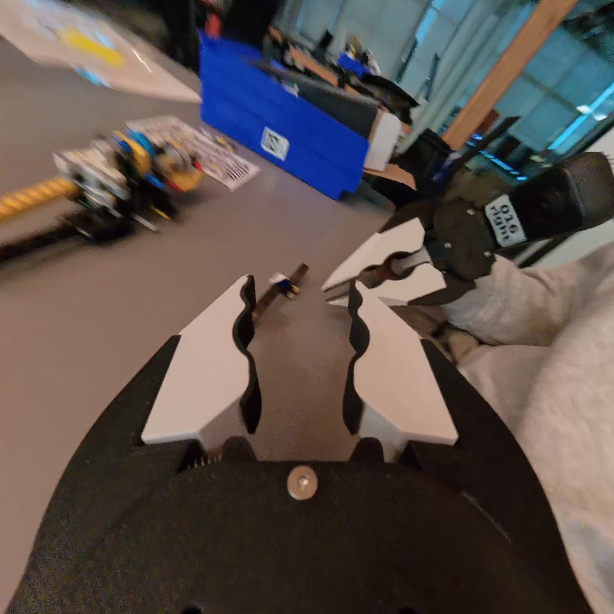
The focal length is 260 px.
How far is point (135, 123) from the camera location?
1.090 ft

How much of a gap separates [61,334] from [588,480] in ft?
1.021

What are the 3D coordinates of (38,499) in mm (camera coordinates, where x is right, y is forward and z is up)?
(-111, 107, -80)

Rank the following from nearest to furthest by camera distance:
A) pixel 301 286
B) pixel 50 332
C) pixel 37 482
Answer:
pixel 37 482 → pixel 50 332 → pixel 301 286

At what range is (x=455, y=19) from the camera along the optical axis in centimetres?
457.4

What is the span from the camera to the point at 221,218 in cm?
28.3

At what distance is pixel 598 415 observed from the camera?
163mm

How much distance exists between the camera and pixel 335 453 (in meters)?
0.170

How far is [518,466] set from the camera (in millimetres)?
57

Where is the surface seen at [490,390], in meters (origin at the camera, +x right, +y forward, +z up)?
(0.169, 0.237, -0.077)

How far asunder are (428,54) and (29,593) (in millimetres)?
7341

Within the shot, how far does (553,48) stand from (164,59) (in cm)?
644.5

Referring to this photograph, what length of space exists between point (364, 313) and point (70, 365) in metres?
0.159

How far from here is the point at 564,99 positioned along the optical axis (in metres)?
4.214

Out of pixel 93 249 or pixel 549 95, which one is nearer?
pixel 93 249

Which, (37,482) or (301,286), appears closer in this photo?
(37,482)

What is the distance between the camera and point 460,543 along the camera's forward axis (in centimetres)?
4.3

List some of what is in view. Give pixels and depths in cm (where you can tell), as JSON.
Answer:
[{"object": "blue bin", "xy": [282, 116], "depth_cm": 39.2}, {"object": "striped sticker sheet", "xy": [199, 149]}, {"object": "short black beam", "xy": [299, 274], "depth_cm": 25.3}, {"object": "part-built lego model", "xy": [126, 179], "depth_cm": 19.9}]
